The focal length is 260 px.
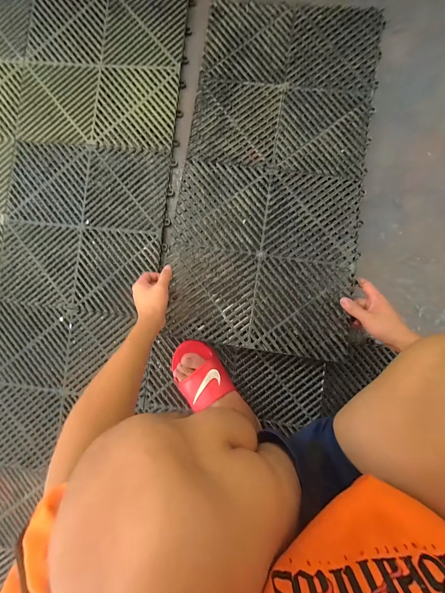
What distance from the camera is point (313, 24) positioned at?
0.60 m

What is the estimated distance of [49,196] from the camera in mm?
622

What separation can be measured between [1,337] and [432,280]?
1.03 metres

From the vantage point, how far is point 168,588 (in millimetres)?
127

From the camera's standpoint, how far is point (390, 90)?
589mm

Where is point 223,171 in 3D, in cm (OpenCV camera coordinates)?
(0.0, -28.4, 58.4)

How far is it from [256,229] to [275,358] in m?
0.29

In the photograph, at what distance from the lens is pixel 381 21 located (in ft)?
1.96

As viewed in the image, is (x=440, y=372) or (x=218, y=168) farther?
(x=218, y=168)

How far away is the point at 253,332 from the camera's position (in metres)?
0.54

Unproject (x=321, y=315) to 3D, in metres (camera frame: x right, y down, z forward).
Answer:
(0.200, 0.038, 0.545)

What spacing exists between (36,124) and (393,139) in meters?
0.84

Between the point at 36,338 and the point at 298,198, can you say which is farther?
the point at 36,338

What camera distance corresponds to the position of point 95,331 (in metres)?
0.62

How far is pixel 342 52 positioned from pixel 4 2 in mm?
851

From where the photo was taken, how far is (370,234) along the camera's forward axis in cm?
59.0

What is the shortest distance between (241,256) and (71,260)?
41.0 centimetres

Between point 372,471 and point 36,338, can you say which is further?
point 36,338

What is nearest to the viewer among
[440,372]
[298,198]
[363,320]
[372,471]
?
[440,372]

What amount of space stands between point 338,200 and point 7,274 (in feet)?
2.63

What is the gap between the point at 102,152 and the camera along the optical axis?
61.4 centimetres

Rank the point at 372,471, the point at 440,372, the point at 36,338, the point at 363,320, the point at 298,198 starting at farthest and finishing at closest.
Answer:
the point at 36,338 > the point at 298,198 > the point at 363,320 > the point at 372,471 > the point at 440,372

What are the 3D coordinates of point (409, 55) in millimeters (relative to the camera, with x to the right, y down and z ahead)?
(429, -557, 601)
